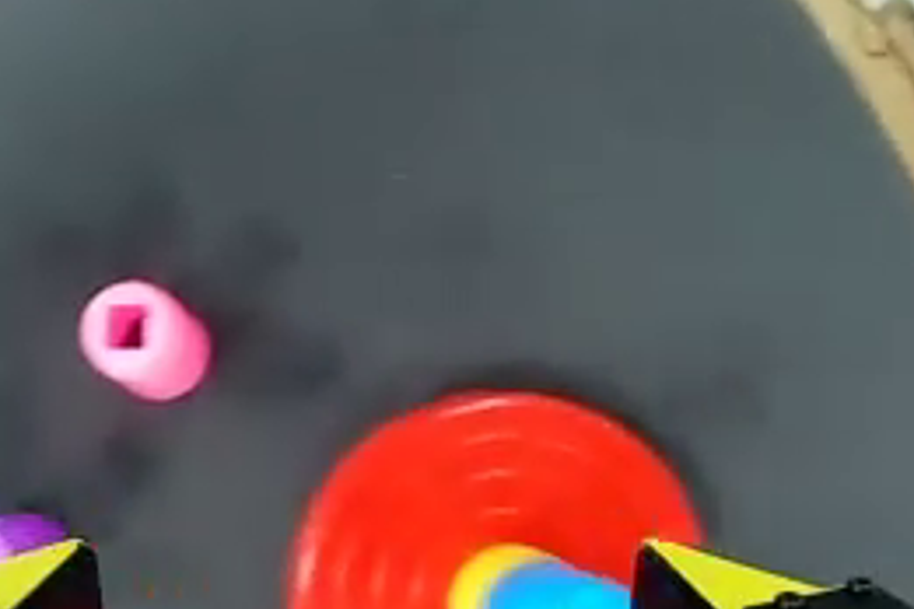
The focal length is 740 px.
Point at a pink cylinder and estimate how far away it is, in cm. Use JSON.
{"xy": [141, 337], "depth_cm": 27.5}
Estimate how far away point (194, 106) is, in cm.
34.0
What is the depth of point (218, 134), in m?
0.337
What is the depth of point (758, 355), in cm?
31.8
